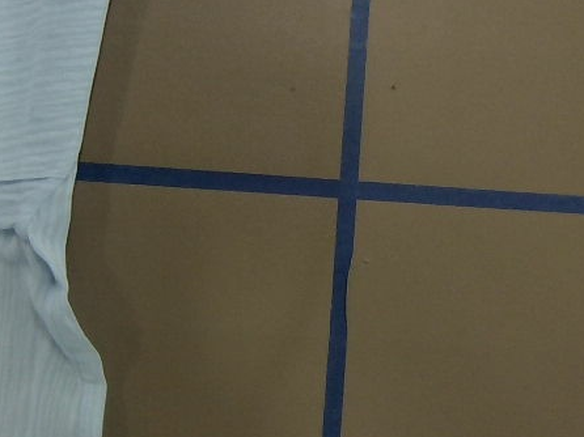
How far into the scene is the point at (231, 88), counting from the camera in m? Tell me briefly.
The distance between the lens and the point at (231, 88) is 0.317 m.
What is the distance between the camera and the point at (248, 415) in m? Tell me briefly.
Along the camera's viewing axis, the point at (248, 415) is 0.319 m out.
Depth to the point at (482, 380), please. Use m. Tell me briefly.
From the lens, the point at (482, 380) is about 0.327 m away.
What depth would a depth sensor at the camera report for the point at (164, 250) in m? Tell me briefly.
The point at (164, 250) sits 0.315 m from the camera.
